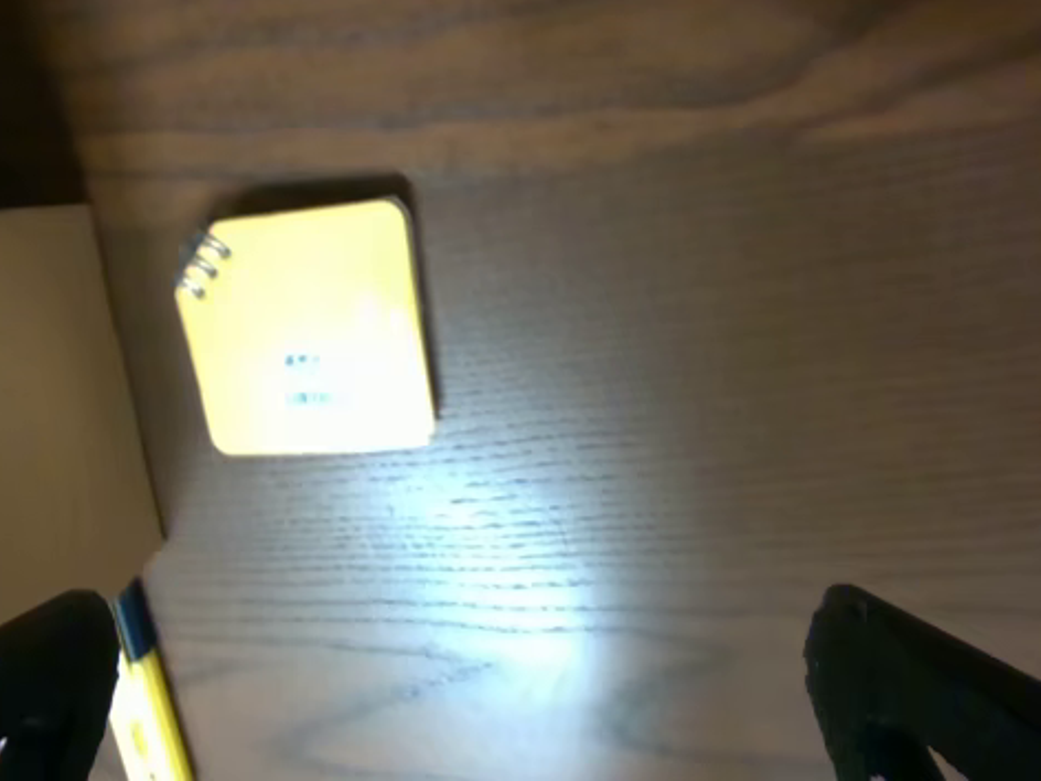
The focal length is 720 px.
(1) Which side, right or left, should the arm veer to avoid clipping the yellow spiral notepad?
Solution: Right
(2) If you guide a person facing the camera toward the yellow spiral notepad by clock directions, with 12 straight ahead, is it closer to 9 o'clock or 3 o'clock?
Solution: 3 o'clock
